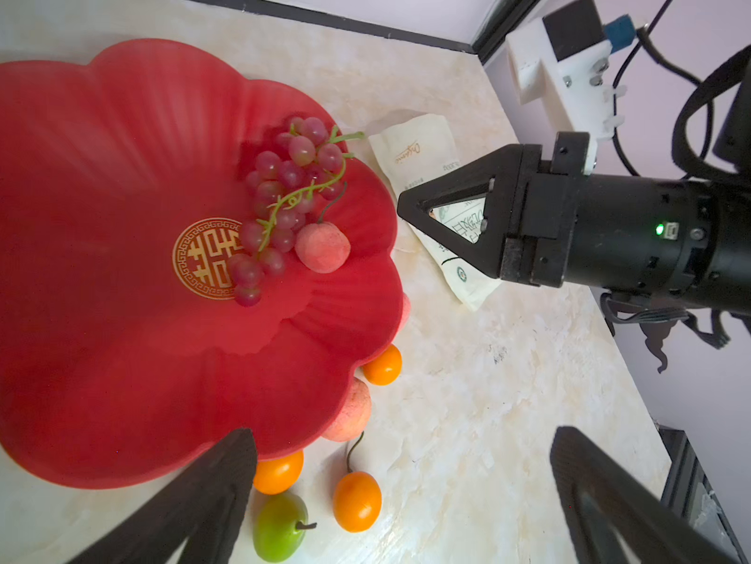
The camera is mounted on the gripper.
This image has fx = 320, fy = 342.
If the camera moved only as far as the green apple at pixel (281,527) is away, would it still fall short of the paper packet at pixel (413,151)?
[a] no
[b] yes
b
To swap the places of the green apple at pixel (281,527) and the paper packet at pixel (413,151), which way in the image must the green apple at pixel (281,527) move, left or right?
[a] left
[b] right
b
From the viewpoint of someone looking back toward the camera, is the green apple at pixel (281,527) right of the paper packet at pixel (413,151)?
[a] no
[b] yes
b
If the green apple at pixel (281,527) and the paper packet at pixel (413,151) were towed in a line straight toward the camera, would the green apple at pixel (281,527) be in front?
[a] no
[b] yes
b
